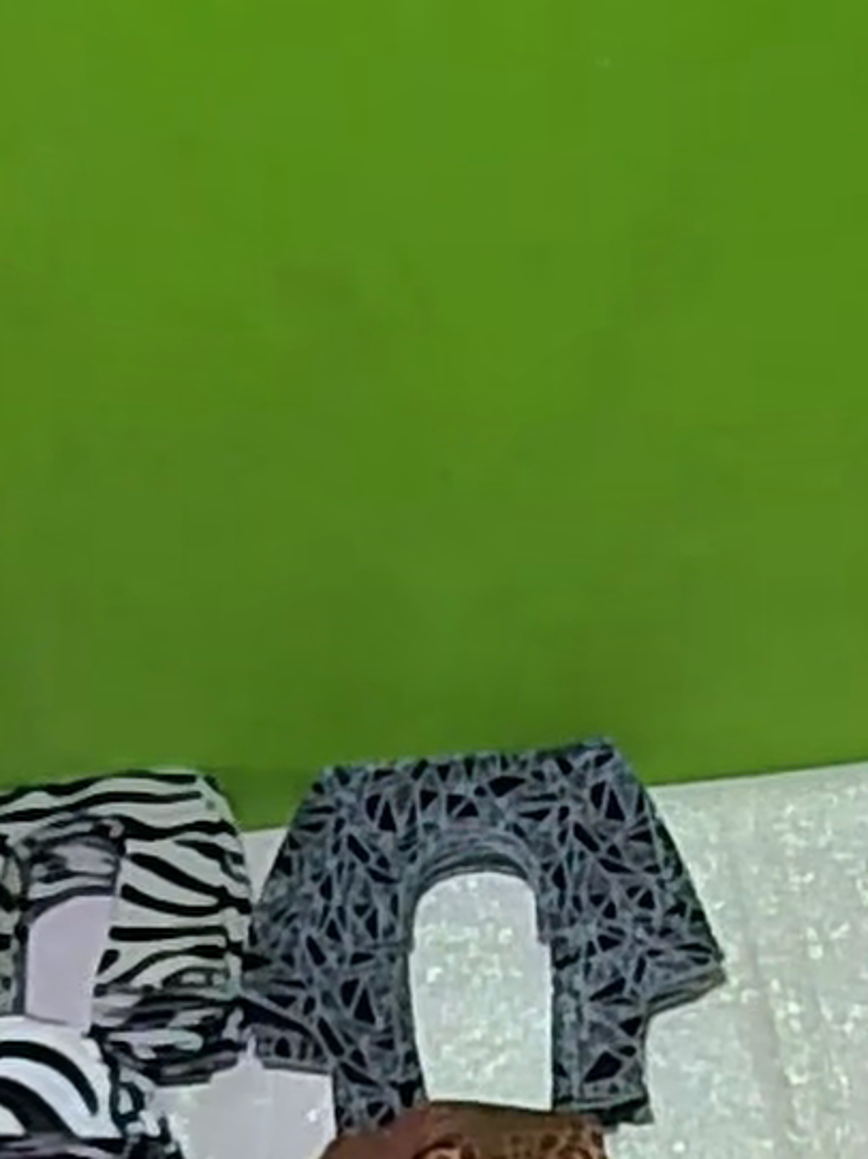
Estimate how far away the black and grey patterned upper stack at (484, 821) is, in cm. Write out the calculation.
Edge pixels: (244, 955), (724, 955)
True size ≈ 21.2 cm
Size in the image = 724 - 244 = 480 px
Focal length ≈ 1610 px
Distance from the camera = focal length · true size / size in the image = 1610 · 21.2 / 480 = 71.1 cm
